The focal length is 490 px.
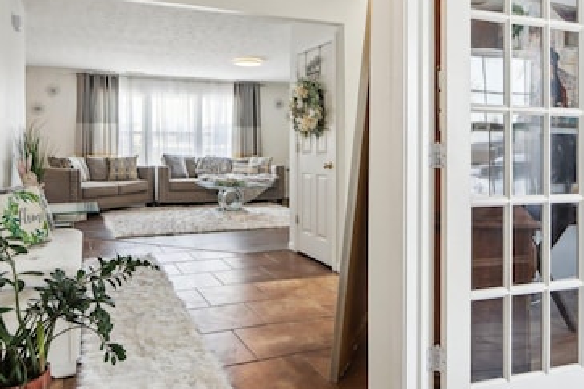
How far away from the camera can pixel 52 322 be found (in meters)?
1.94

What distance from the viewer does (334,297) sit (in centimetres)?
368

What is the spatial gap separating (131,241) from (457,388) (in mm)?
4674

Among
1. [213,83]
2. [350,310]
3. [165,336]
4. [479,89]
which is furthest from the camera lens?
[213,83]

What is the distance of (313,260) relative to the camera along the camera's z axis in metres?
4.84

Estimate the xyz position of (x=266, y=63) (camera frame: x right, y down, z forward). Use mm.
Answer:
(-407, -2153, 7948)

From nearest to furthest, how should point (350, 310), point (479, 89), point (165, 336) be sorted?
point (479, 89) < point (350, 310) < point (165, 336)

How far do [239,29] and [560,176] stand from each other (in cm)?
450

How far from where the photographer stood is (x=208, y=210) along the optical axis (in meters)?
8.23

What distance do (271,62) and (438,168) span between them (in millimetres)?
6373

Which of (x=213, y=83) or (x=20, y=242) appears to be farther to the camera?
(x=213, y=83)

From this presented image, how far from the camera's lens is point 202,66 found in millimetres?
8305

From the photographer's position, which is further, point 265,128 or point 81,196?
point 265,128

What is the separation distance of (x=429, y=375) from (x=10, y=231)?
1.92 metres

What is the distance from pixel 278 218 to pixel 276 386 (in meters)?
5.04

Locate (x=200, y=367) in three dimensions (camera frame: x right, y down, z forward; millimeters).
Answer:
(-449, 844, 2527)

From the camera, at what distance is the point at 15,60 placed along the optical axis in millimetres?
4051

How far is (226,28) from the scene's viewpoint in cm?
562

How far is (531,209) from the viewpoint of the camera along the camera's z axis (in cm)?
190

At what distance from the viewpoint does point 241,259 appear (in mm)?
4900

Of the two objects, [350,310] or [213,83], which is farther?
[213,83]

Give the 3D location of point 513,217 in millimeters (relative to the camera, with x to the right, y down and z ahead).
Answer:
(836, 81, 1869)

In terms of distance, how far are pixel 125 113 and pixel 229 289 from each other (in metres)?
6.53
